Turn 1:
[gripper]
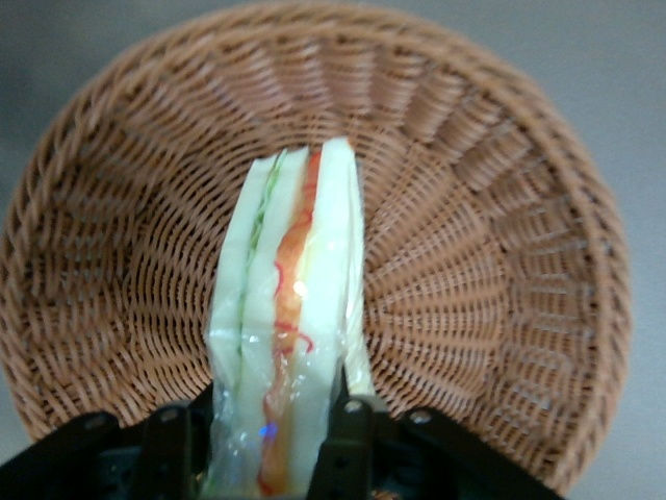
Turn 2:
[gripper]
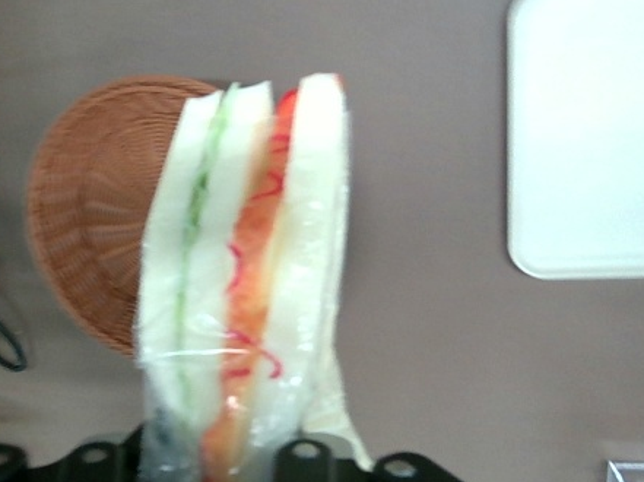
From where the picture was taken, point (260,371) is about 128 millimeters away.
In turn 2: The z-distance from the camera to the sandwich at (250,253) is 140 millimeters.
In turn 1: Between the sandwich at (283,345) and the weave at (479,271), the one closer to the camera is the sandwich.
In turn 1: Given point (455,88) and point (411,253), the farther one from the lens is point (411,253).
